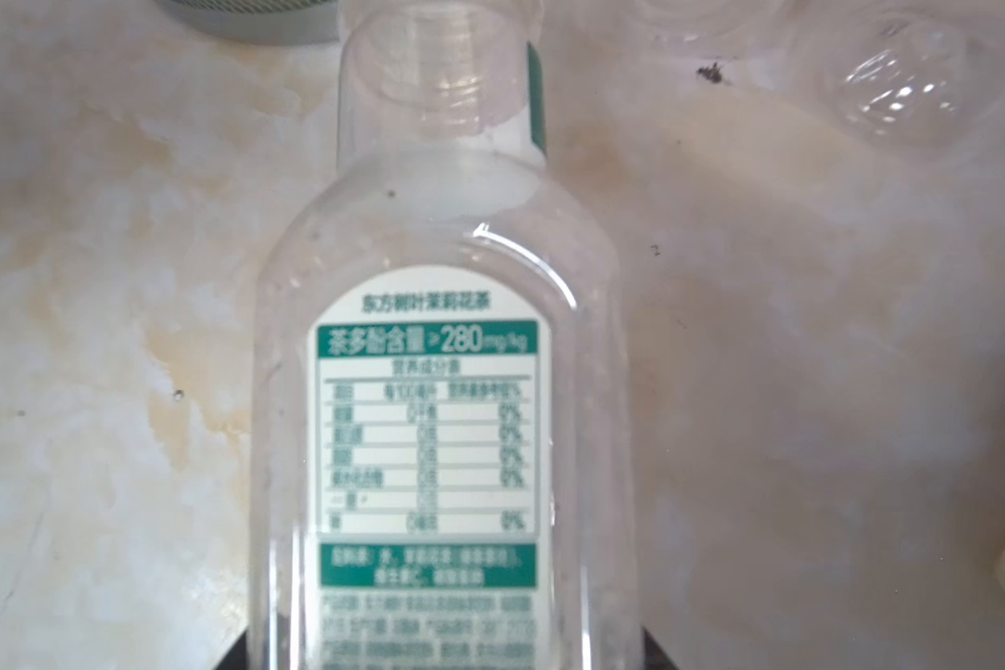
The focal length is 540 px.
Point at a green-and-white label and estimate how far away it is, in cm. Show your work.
Pixel: (428, 353)
Edge pixels: (311, 550), (548, 550)
Apparent span = 548 - 311 = 237 px
Actual span: about 2.9 cm
Distance = focal length * actual span / apparent span = 540 * 2.9 / 237 = 6.6 cm
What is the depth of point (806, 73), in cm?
17.1
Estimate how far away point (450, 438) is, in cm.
6.7
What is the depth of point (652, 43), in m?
0.18
